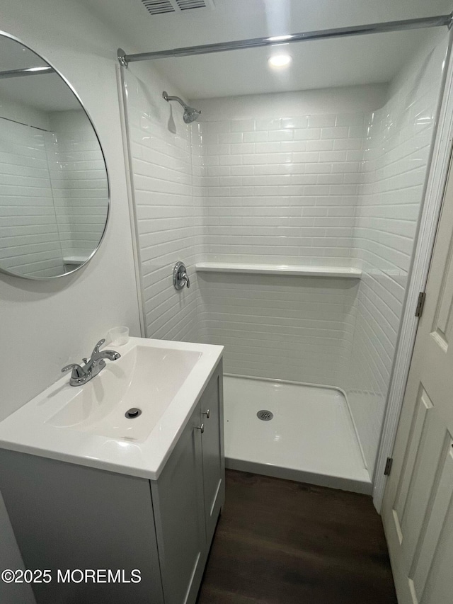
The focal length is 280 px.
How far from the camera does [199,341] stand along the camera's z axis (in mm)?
2473

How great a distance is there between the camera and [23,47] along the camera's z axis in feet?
2.67

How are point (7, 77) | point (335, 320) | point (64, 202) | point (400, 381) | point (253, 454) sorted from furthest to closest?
point (335, 320), point (253, 454), point (400, 381), point (64, 202), point (7, 77)

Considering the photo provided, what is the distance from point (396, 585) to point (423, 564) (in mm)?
349

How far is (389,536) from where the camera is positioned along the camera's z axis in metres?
1.27

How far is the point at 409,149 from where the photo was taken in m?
1.26

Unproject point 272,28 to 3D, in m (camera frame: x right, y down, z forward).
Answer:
(0.20, -1.21, 1.23)

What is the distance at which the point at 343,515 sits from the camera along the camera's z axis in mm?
1436

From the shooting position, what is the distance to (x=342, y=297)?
6.83ft

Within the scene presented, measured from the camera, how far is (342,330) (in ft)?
7.09

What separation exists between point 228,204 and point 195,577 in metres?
2.13

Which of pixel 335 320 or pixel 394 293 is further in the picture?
pixel 335 320

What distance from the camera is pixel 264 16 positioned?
1146 millimetres

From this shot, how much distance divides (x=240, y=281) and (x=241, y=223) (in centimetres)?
46

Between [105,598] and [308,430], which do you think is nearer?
[105,598]

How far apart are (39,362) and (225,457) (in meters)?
1.25

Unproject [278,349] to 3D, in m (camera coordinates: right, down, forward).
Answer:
(0.44, 0.40, 2.36)

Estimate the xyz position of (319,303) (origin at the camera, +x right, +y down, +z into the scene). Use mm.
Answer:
(719, 11, 2152)

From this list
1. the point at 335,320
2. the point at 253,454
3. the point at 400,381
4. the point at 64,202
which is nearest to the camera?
the point at 64,202

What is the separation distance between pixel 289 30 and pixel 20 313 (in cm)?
159

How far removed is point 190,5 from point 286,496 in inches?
90.0

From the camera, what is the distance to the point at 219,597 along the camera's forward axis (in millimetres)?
1134

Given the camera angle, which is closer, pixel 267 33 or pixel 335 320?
pixel 267 33
